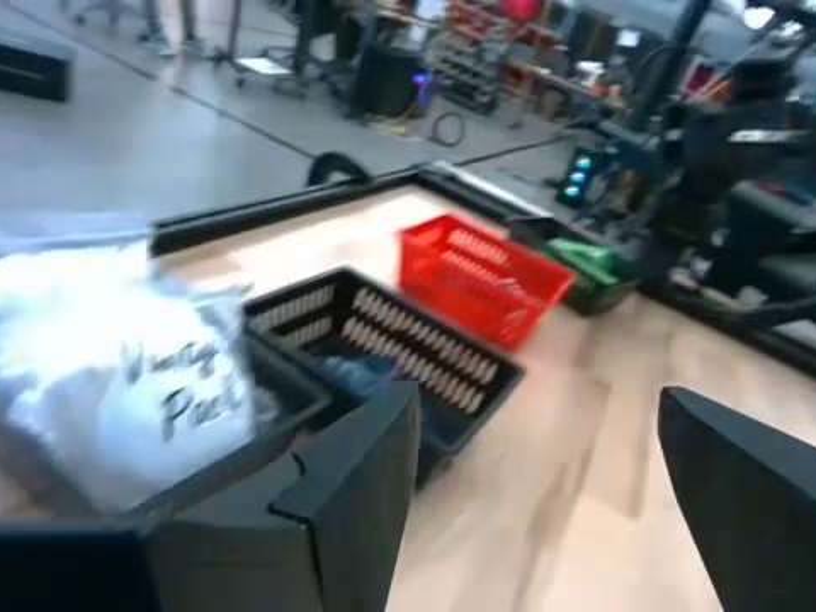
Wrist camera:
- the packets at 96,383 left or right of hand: left
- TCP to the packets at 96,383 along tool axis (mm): 93
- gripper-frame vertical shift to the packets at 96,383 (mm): 43 down
